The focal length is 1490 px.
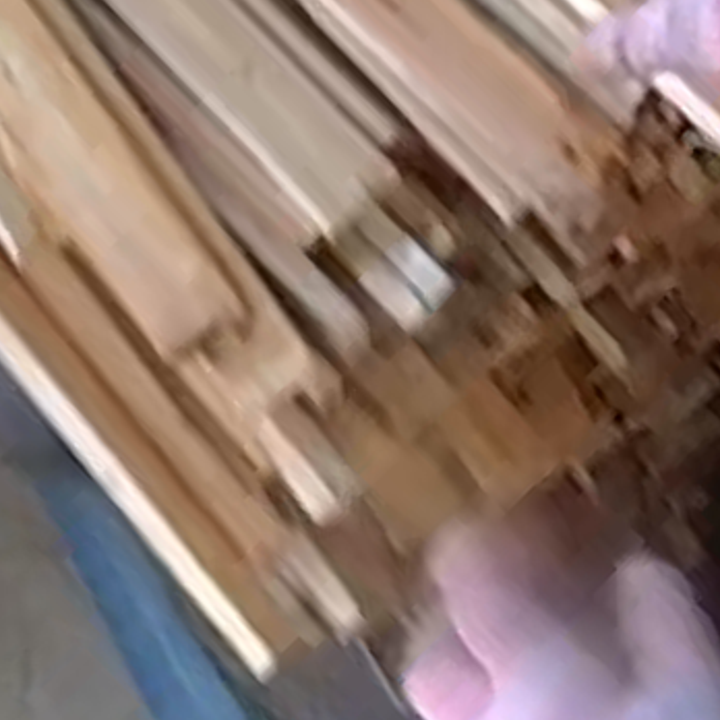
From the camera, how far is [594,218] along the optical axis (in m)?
0.77

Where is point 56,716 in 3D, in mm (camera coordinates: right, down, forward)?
(-467, 550, 2312)

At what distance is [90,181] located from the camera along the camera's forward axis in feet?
2.20

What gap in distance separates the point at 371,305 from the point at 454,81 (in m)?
0.11

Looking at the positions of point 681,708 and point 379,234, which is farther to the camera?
point 379,234

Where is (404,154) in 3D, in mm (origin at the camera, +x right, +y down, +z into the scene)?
(22, -99, 716)

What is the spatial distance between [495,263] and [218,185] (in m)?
0.16

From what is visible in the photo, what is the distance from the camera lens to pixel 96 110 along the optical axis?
2.247ft

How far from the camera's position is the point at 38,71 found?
68.4cm

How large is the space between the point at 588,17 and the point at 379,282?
0.15 m

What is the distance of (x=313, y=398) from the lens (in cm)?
69.8

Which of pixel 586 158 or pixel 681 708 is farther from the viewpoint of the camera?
pixel 586 158

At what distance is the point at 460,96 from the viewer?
2.195 ft

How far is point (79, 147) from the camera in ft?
2.21

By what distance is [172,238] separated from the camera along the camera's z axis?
26.32 inches

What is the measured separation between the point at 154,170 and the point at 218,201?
32 millimetres

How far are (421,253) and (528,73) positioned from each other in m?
0.10

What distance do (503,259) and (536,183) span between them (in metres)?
0.12

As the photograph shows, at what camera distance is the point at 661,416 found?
4.505 ft

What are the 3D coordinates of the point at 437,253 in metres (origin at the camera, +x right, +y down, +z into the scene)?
(0.036, -0.050, 0.690)
